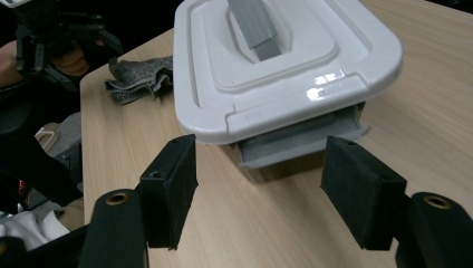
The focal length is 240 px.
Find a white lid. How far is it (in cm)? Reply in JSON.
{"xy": [243, 96], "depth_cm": 18.1}
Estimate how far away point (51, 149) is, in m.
1.588
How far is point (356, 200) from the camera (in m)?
0.079
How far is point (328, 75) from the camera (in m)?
0.169
